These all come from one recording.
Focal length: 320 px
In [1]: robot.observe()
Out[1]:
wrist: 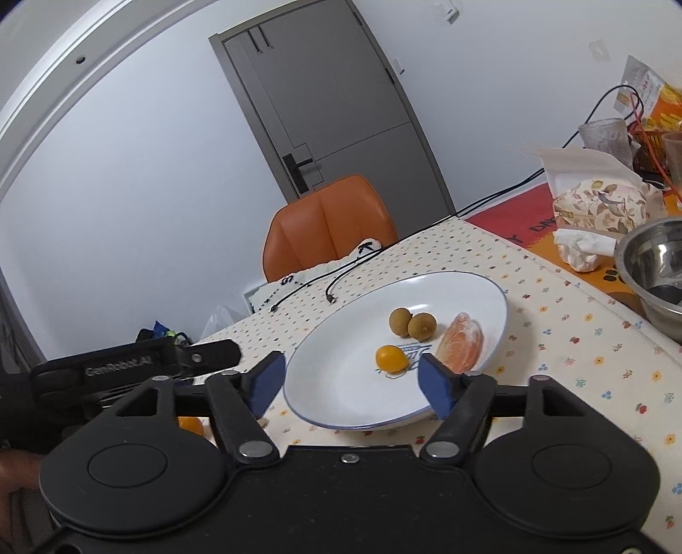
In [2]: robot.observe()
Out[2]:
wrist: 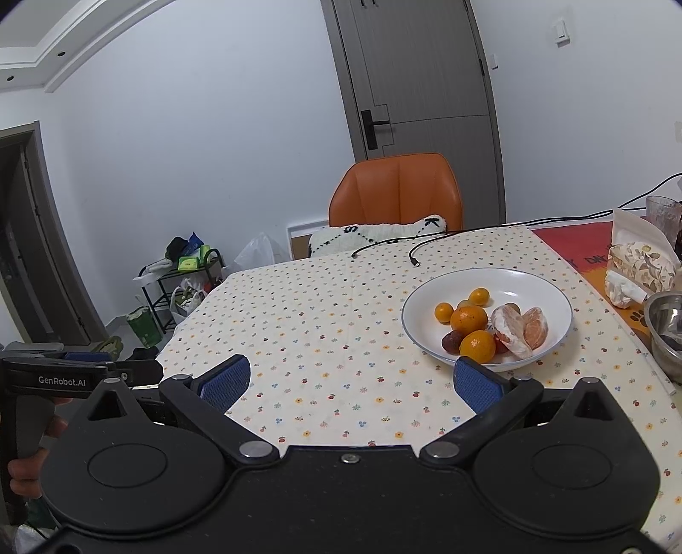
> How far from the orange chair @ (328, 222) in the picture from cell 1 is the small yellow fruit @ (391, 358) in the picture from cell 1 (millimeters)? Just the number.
808
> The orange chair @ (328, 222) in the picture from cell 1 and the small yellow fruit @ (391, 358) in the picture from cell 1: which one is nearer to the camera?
small yellow fruit
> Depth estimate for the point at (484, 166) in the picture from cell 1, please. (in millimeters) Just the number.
1231
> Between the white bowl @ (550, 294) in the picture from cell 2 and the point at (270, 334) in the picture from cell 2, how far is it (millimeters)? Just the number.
392
